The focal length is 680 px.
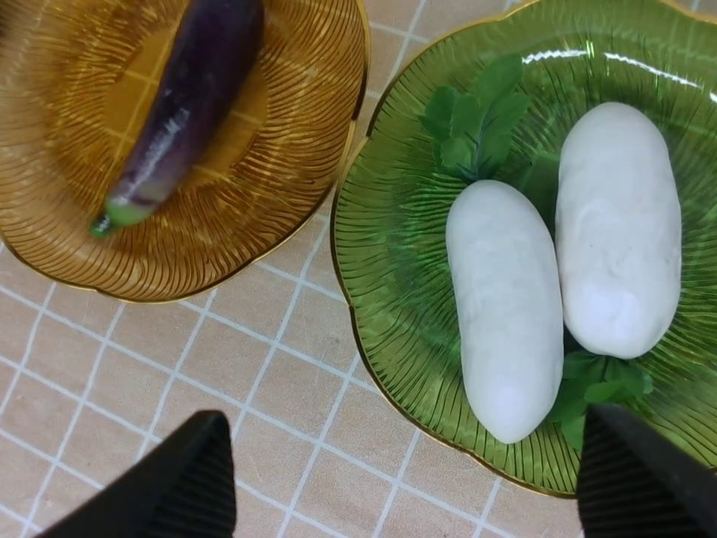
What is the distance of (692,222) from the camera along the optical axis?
351 mm

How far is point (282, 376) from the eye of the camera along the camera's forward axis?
38.6 centimetres

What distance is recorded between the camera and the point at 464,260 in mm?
329

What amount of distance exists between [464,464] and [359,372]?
0.074 m

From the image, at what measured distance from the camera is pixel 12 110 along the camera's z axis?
434mm

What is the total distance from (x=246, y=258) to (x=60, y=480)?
0.591ft

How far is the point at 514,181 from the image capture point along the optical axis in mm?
374

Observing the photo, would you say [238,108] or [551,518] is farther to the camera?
[238,108]

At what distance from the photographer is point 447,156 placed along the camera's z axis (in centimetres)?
35.2

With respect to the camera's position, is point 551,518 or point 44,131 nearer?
point 551,518

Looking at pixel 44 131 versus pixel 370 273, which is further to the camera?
pixel 44 131

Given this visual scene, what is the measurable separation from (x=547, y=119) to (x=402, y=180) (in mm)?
84

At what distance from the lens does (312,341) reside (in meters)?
0.384

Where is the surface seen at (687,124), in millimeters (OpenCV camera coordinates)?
(170, -75, 349)

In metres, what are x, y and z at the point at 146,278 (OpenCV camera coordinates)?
(-0.123, 0.006, 0.401)

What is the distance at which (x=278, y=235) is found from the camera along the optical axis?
1.219 feet

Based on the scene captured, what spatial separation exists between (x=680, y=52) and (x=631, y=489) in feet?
0.991

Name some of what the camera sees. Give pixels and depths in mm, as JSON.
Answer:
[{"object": "amber plate", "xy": [38, 186], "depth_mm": 428}]
